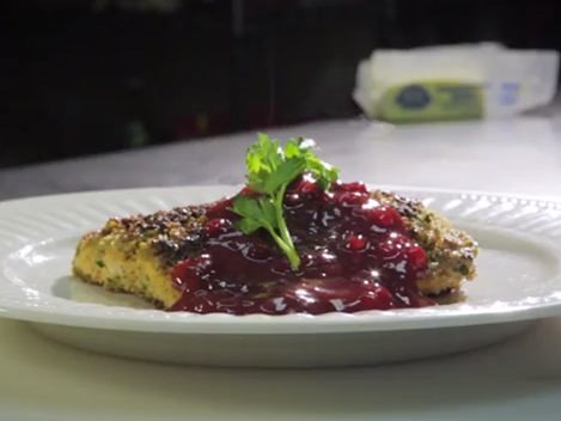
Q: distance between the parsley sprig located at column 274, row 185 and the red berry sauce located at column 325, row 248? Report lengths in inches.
1.4

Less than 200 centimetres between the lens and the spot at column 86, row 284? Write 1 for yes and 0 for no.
1

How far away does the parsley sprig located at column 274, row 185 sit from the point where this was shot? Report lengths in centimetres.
78.0

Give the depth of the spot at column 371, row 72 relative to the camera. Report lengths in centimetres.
169.1

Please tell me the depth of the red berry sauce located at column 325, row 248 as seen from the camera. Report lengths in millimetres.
767

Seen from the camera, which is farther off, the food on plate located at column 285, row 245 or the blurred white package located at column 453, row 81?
blurred white package

